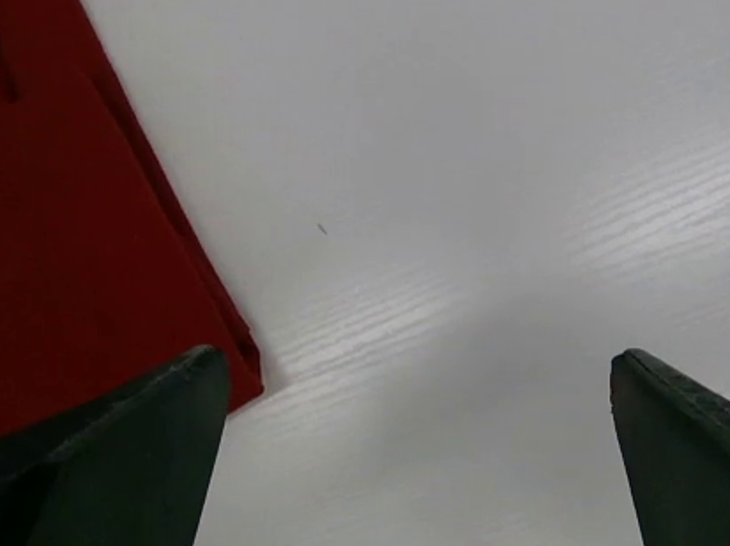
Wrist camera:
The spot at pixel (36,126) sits 345 millimetres from the camera.
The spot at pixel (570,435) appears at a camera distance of 327 millimetres.
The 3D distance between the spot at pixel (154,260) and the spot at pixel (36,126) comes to 86 millimetres.
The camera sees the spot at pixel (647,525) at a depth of 117 millimetres.
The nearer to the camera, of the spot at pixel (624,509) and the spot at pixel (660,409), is the spot at pixel (660,409).
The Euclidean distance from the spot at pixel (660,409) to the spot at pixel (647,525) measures 24 millimetres.
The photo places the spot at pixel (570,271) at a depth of 336 millimetres.
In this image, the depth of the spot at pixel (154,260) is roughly 334 millimetres.
